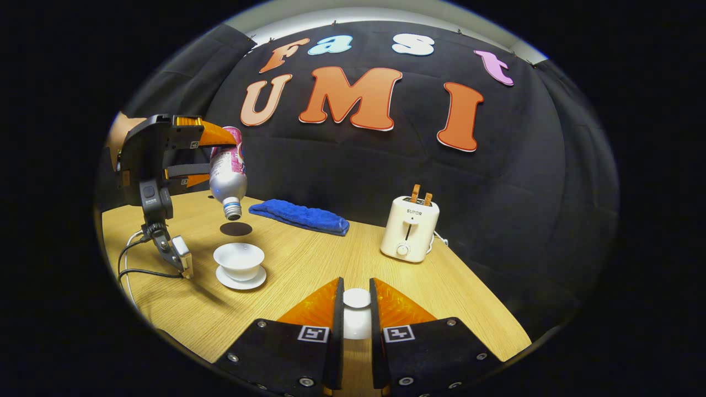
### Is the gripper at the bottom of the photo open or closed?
It looks nearly closed, with its jaws on either side of a small white object.

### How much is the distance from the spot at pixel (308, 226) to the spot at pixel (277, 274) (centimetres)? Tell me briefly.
Approximately 27.6 cm.

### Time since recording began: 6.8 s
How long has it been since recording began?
6.8 seconds

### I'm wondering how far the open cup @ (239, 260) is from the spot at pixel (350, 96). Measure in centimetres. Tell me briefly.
Approximately 66.3 cm.

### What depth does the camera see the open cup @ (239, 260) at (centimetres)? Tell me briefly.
Roughly 23.5 cm.

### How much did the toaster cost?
I can't tell the toaster's price from the photo.

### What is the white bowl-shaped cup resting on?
The white cup is resting on a white saucer.

